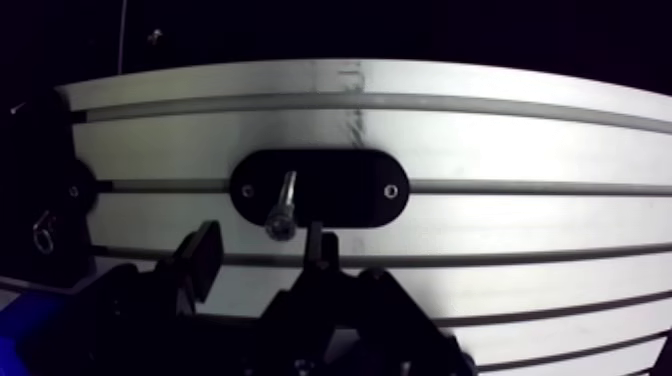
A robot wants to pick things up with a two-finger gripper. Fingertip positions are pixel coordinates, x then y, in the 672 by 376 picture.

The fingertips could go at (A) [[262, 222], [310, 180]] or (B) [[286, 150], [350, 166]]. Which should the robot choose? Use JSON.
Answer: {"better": "A", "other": "misses"}

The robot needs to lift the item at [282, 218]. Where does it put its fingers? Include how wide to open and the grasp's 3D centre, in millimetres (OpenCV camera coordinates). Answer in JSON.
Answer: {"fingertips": [[259, 190], [320, 208]], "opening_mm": 34, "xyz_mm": [-22, 0, 204]}

